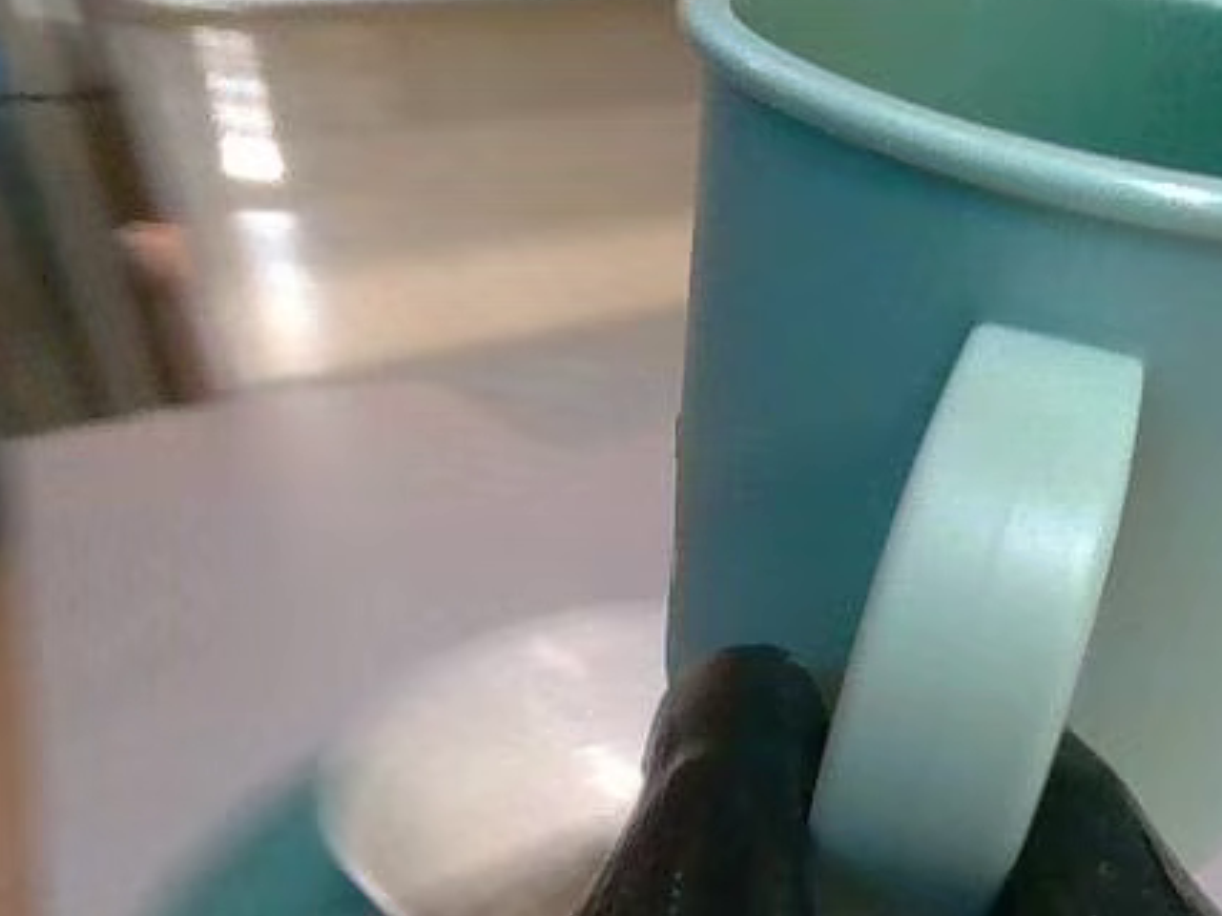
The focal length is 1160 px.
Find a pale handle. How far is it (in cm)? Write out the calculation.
Pixel: (1120, 442)
Edges: (860, 629), (1072, 689)
Apparent span = sqrt((1072 - 860)^2 + (689 - 629)^2) = 220 px
Actual span ≈ 1.3 cm
Distance = focal length * actual span / apparent span = 1160 * 1.3 / 220 = 6.9 cm
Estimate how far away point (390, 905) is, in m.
0.276
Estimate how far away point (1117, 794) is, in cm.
7.1
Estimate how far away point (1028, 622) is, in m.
0.067
